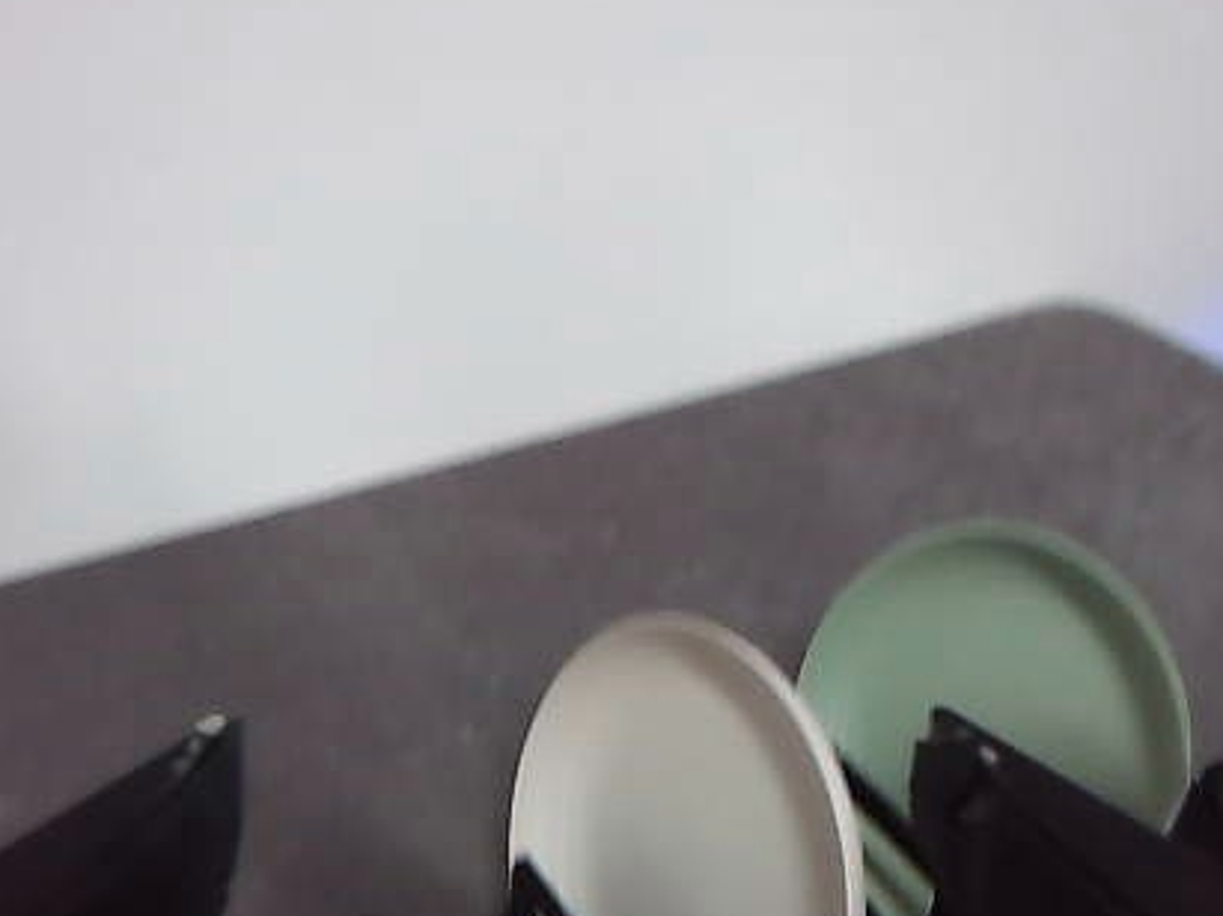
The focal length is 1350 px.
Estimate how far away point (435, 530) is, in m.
0.919
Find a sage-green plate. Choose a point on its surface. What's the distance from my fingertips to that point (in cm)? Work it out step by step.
Where the fingertips would meet: at (583, 759), depth ≈ 13.3 cm
Sage-green plate: at (1001, 679), depth ≈ 63.1 cm
Ahead = object depth − fingertip depth = 63.1 − 13.3 = 49.8 cm
Right of the fingertips ≈ 19.4 cm
Down from the fingertips ≈ 6.3 cm
Total distance = √(ahead² + right² + down²) = √(49.8² + 19.4² + 6.3²) = 53.8 cm
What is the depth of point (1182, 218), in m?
1.291
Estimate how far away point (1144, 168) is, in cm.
122.8
